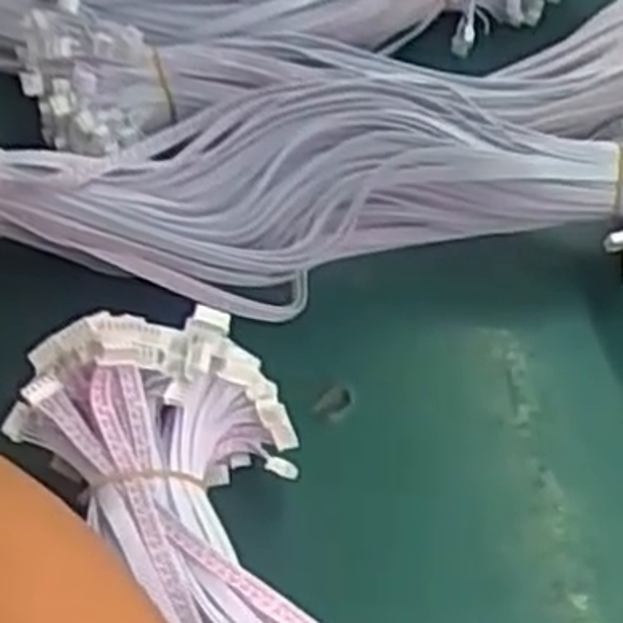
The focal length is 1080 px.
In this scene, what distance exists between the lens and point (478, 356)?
0.501 metres

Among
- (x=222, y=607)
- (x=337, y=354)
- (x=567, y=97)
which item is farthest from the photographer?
(x=567, y=97)

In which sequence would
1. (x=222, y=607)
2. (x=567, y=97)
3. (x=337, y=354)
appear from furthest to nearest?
(x=567, y=97), (x=337, y=354), (x=222, y=607)

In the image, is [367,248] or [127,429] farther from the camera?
[367,248]

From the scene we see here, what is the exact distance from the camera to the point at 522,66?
0.592 metres

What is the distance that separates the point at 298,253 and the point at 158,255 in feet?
0.203

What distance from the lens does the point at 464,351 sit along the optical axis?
1.657 ft

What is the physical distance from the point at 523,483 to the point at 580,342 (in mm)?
90

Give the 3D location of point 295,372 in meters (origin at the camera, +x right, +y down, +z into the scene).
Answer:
(-0.007, 0.028, 0.490)

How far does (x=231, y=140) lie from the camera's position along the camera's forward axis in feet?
1.785

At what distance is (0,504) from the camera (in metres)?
0.358

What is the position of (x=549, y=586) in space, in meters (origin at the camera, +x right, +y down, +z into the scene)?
(0.094, 0.110, 0.414)

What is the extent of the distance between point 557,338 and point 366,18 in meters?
0.222

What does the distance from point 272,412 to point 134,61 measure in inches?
8.72

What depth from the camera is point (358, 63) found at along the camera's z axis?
0.563 metres

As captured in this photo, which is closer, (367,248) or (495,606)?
(495,606)

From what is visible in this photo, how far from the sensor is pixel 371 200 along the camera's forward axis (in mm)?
531

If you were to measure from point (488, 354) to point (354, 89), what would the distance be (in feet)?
0.483

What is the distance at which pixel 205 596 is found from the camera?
38.0cm

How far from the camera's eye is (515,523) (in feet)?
1.423

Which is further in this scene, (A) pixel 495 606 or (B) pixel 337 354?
(B) pixel 337 354

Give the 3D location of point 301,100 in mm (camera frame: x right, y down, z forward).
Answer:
(-3, -100, 548)

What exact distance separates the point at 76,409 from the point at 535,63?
0.316 meters
